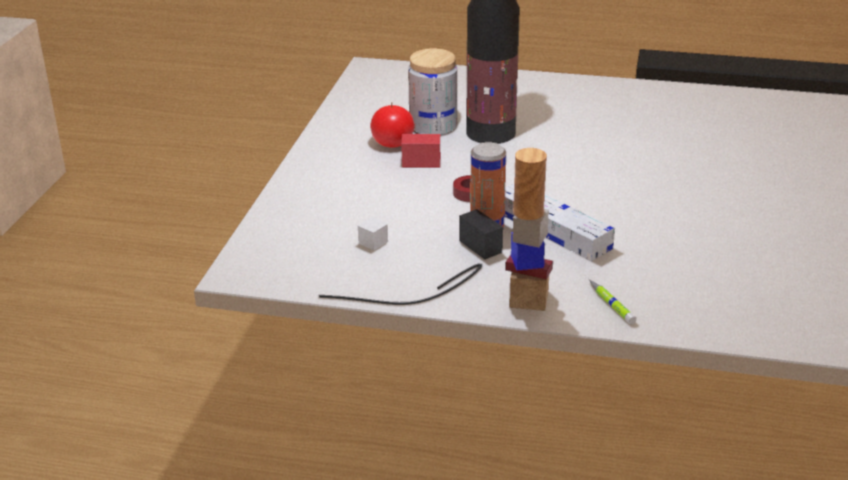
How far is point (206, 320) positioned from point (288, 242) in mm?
922

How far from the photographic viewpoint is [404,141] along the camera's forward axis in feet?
6.370

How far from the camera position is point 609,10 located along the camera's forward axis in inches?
165.93

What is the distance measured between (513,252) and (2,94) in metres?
1.772

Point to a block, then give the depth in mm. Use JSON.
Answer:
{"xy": [481, 234], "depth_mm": 1702}

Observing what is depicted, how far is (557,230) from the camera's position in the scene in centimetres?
173.9

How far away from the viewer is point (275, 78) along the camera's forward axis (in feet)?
12.281

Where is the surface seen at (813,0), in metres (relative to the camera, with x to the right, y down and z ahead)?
(1.425, -0.876, 4.275)

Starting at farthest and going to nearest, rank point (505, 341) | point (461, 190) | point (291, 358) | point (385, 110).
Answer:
point (291, 358) > point (385, 110) > point (461, 190) > point (505, 341)

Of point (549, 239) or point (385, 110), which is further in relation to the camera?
point (385, 110)

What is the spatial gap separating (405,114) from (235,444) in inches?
29.61

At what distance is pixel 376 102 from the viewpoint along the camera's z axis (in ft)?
7.150

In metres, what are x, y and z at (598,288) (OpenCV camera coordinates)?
(0.243, 0.068, 1.630)

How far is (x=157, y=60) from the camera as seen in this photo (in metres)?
3.878

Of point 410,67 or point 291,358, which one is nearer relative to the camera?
point 410,67

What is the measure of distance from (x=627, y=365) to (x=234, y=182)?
124.5 centimetres

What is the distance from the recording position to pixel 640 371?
245.0 centimetres

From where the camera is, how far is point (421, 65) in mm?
1993
